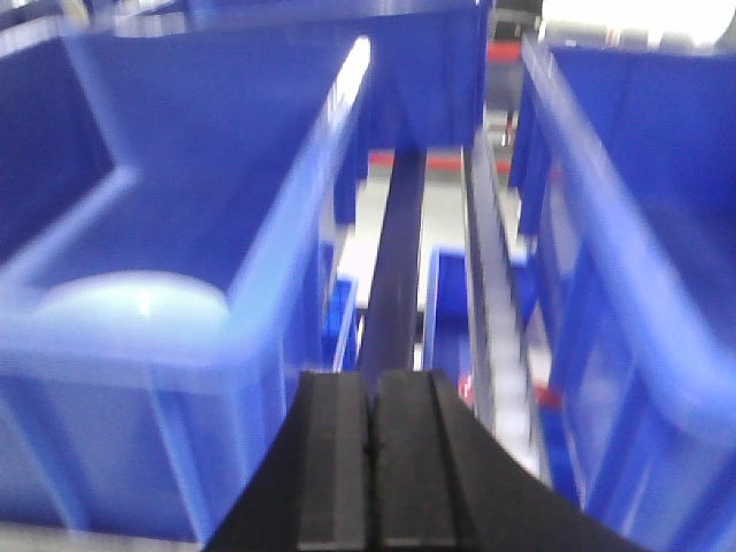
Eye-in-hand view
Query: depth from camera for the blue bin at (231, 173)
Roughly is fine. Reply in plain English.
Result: Depth: 66 centimeters.
